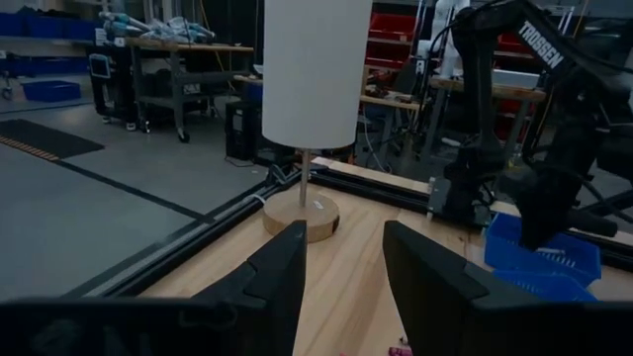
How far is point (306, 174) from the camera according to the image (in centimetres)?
56.8

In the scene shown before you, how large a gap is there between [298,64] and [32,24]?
5901mm

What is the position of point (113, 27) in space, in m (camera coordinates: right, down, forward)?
(-2.187, -1.636, 3.374)

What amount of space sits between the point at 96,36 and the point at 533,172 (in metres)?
4.331

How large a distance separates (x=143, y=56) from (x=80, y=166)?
1.513 meters

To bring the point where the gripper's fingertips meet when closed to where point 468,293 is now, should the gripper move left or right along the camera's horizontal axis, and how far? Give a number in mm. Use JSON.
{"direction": "right", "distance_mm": 18}

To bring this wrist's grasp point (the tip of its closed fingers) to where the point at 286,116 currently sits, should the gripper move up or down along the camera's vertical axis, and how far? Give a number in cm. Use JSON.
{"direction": "up", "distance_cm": 11.4}

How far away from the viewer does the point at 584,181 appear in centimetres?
44.7

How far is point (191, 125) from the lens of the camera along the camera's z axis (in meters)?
4.128

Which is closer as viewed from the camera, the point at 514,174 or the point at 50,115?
the point at 514,174

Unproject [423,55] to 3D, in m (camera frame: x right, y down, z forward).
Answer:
(0.874, -1.036, 2.645)

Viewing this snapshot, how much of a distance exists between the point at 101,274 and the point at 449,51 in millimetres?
2728

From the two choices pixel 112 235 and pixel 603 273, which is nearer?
pixel 603 273

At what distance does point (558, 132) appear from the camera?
1.546 feet

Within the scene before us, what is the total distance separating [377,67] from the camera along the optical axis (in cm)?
342.0

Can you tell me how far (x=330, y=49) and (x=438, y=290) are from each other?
419 mm

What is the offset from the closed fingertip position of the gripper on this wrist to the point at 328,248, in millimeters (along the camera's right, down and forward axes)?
(7, 95, 429)

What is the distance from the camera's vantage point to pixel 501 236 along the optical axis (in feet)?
1.944

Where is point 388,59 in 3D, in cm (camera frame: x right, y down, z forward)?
(81.7, -141.8, 374.5)

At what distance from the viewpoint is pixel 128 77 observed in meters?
3.595

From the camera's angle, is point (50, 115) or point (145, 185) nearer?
point (145, 185)

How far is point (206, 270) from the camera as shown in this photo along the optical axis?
460 mm

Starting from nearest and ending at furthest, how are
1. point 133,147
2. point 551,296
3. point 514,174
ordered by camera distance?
point 551,296, point 514,174, point 133,147

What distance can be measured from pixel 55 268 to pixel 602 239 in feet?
6.991

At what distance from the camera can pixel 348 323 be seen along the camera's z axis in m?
0.396

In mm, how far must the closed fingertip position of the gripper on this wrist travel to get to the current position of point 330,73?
379

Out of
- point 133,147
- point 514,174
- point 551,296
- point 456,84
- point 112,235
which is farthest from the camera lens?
point 133,147
